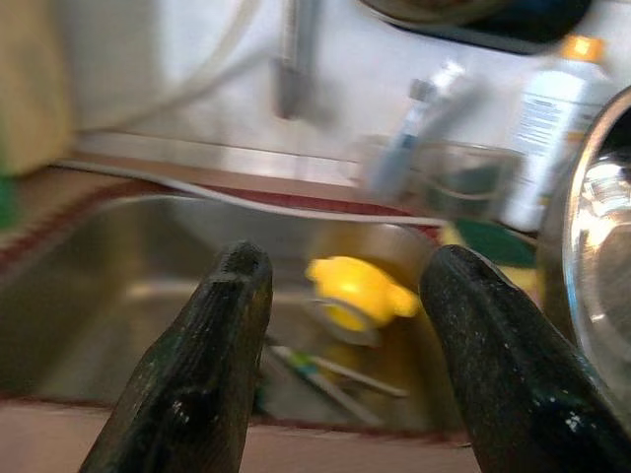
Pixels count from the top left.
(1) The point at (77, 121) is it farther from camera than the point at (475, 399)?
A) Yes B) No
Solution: A
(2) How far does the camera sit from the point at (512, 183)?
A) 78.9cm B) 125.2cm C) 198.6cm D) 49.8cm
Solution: D
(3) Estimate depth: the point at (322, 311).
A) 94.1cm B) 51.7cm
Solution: B
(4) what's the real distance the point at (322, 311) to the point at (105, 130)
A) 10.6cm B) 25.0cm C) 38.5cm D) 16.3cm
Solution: C
